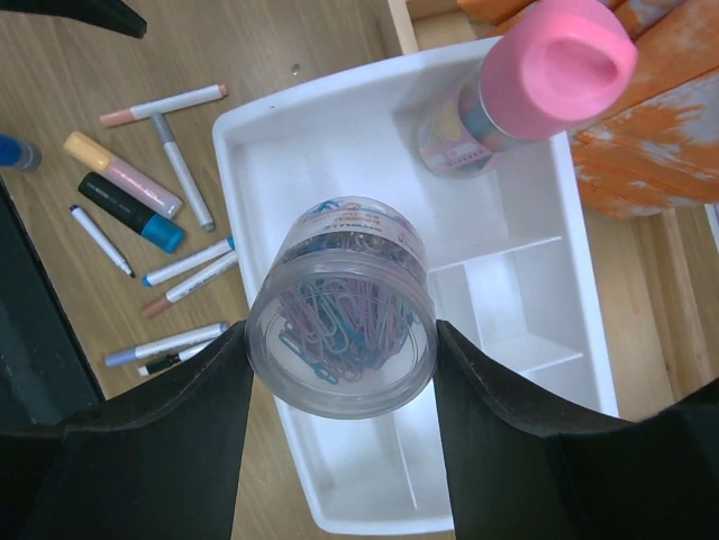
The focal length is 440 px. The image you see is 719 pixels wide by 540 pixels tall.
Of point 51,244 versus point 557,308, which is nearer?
point 557,308

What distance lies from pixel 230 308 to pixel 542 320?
1.020 ft

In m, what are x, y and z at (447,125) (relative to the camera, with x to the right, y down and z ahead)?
(0.041, -0.070, 0.211)

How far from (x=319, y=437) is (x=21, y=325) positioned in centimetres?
35.5

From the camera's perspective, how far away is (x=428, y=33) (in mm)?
456

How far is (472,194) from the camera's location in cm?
26.9

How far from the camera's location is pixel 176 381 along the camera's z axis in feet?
0.306

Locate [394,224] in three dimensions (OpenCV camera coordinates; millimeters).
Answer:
(11, -17, 157)

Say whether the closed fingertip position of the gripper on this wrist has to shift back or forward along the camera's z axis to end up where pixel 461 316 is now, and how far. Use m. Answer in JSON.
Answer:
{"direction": "forward", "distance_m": 0.088}

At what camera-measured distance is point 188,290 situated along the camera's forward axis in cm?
44.1

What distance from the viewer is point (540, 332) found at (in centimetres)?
26.3

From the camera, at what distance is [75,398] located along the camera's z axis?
441 millimetres

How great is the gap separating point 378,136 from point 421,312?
6.31 inches

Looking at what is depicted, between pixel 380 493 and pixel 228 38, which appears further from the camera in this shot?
pixel 228 38

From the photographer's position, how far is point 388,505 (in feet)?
0.789

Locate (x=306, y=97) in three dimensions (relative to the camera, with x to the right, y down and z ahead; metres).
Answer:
(-0.027, -0.082, 0.207)

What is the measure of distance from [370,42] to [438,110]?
11.23 inches

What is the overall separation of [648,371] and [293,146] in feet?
1.634

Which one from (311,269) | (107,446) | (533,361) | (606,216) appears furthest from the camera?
(606,216)

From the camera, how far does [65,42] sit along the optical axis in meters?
0.418

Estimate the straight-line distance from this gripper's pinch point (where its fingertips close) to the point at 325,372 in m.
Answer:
0.017

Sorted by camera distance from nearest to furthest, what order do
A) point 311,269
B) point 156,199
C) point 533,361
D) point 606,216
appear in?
point 311,269 → point 533,361 → point 156,199 → point 606,216

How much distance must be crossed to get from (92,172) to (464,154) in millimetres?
374

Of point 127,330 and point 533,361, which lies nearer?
point 533,361

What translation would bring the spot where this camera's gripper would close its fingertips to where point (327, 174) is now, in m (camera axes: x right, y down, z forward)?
(-0.014, -0.076, 0.109)

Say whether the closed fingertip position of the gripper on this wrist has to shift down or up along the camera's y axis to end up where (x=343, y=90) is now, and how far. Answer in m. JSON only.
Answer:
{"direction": "up", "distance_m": 0.104}

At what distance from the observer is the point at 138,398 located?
0.277 feet
